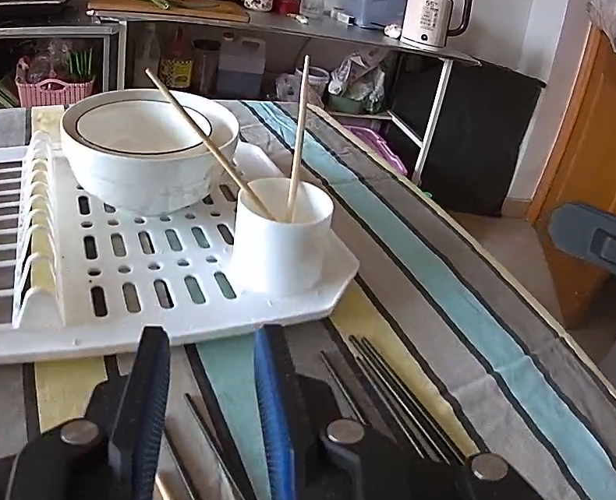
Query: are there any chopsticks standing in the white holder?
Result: yes, two of them
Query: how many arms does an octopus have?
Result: eight
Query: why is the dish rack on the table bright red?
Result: the dish rack is actually white, not red.
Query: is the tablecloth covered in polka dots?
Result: no, it's striped
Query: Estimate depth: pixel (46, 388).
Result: 9.4 inches
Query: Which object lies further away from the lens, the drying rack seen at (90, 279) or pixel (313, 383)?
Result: the drying rack seen at (90, 279)
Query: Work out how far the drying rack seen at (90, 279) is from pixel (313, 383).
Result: 10.3 inches
